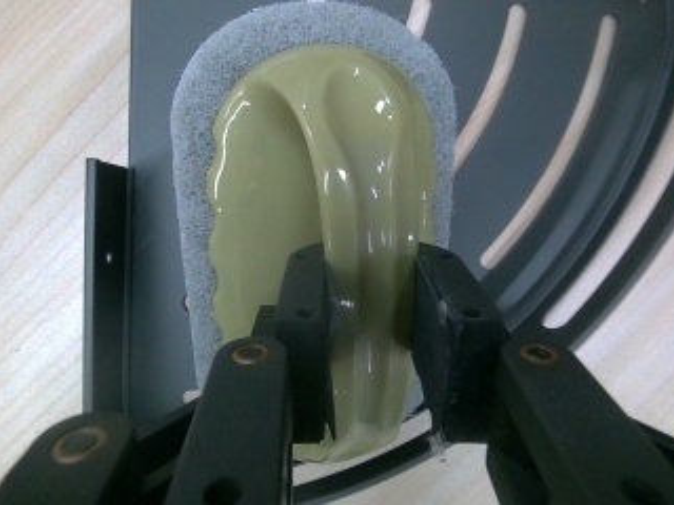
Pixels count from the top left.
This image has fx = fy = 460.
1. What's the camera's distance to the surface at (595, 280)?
I'd estimate 7.8 in.
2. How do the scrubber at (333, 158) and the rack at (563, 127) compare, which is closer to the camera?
Should be the scrubber.
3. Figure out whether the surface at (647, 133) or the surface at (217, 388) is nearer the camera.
It looks like the surface at (217, 388) is nearer.
